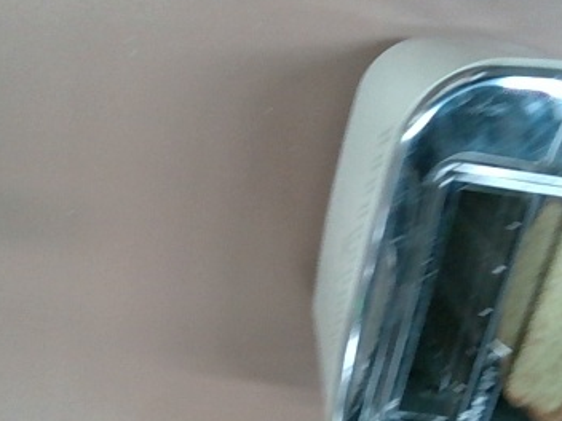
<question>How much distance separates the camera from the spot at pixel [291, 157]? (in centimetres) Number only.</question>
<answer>47.2</answer>
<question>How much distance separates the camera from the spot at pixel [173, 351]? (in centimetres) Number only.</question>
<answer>52.6</answer>
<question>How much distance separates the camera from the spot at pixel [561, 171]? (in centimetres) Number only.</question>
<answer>29.0</answer>
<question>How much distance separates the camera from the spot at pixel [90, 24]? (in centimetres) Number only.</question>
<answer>43.8</answer>
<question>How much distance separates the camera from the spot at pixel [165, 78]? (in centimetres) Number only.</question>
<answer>45.2</answer>
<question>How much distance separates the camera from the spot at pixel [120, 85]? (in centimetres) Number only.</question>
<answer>45.2</answer>
